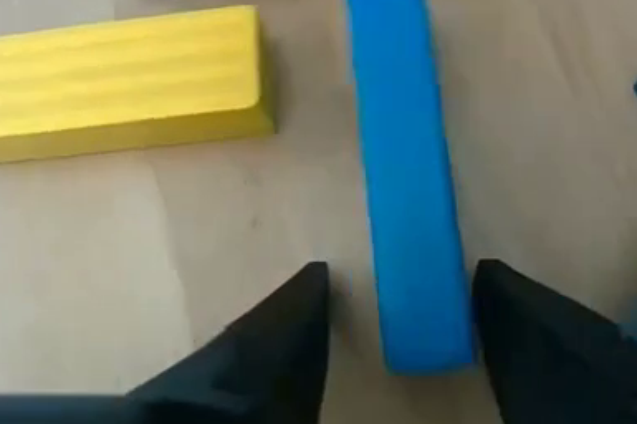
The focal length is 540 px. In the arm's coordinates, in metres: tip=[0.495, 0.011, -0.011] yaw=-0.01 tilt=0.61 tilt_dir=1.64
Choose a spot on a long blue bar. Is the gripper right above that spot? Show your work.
Long blue bar: at (406, 164)
Spot straight below the gripper: (406, 295)
Error right in the picture ≈ 0.000 m
Error up in the picture ≈ 0.019 m
Picture right, in the arm's axes = (cos(yaw), sin(yaw)) = (cos(-0.01), sin(-0.01)) = (1.000, -0.010)
Picture up, in the arm's axes = (-sin(yaw), cos(yaw)) = (0.010, 1.000)
Move = error right * picture right + error up * picture up = 0.000 * (1.000, -0.010) + 0.019 * (0.010, 1.000) = (0.000, 0.019) m
Target = tip + move = (0.495, 0.011) + (0.000, 0.019) = (0.495, 0.030) m
Distance to move = sqrt(0.000^2 + 0.019^2) = 0.019 m
Lined up (within 0.02 m)? 0.019 < 0.02, so yes
